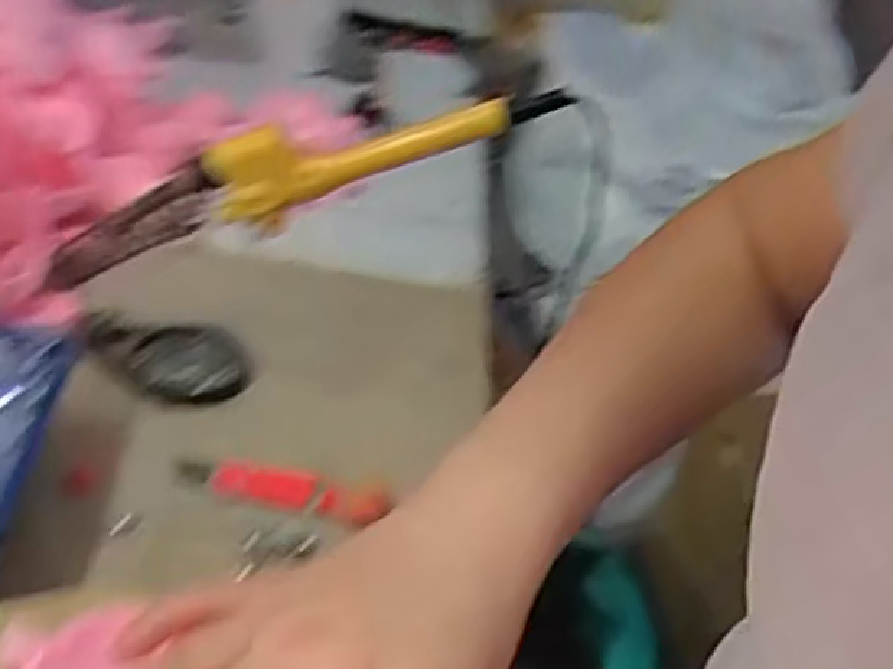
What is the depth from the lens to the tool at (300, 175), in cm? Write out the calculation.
Edge pixels: (60, 287), (560, 89)
Actual size across the line of sight ≈ 26.6 cm
Size in pixels = √((560 − 60)² + (287 − 89)²) = 538 px
Focal length ≈ 1000 px
Distance = focal length × actual size ÷ size in pixels = 1000 × 26.6 ÷ 538 = 49.4 cm
